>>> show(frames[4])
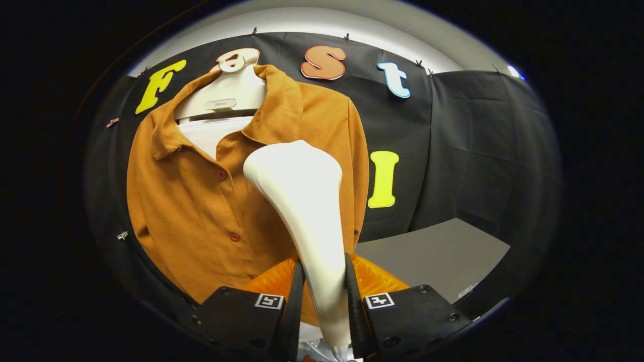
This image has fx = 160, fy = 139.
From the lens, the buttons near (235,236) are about 0.19 m away.
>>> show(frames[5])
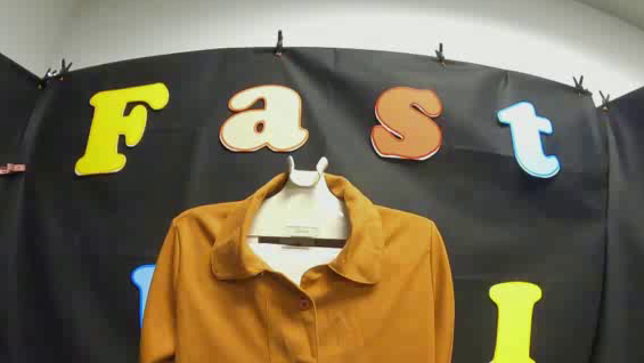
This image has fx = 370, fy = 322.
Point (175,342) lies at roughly 0.42 m from the camera.
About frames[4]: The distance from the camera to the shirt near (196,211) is 0.17 m.
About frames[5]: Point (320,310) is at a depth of 0.44 m.
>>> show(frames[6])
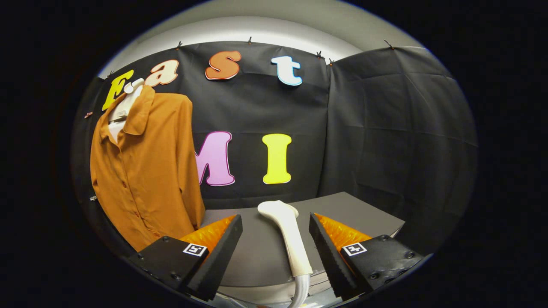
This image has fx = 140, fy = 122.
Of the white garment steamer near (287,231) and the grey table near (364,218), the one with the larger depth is the grey table.
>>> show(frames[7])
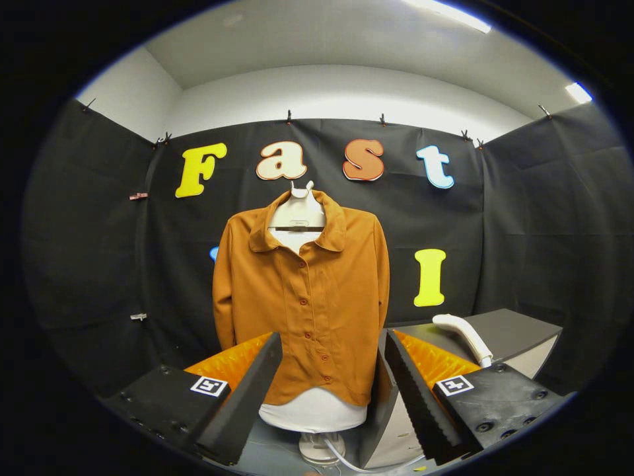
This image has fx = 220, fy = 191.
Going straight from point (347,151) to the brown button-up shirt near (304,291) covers 0.81 m.
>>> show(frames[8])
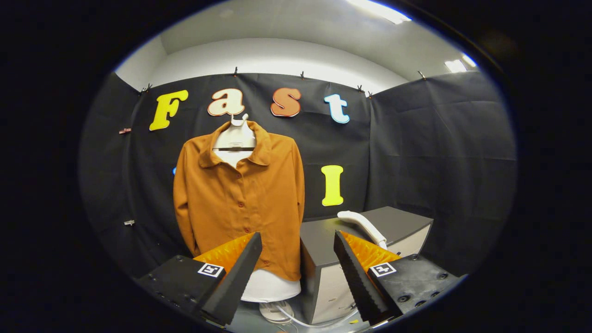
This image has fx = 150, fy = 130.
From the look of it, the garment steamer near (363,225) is 0.47 m from the camera.
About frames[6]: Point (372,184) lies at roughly 0.67 m from the camera.
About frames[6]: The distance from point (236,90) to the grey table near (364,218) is 0.84 m.
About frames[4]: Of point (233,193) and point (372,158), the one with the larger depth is point (372,158).
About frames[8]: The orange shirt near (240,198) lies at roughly 0.41 m from the camera.
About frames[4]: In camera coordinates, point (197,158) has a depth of 0.15 m.
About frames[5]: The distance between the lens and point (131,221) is 0.87 m.
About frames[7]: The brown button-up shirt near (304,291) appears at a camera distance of 0.47 m.
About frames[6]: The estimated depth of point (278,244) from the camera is 0.26 m.
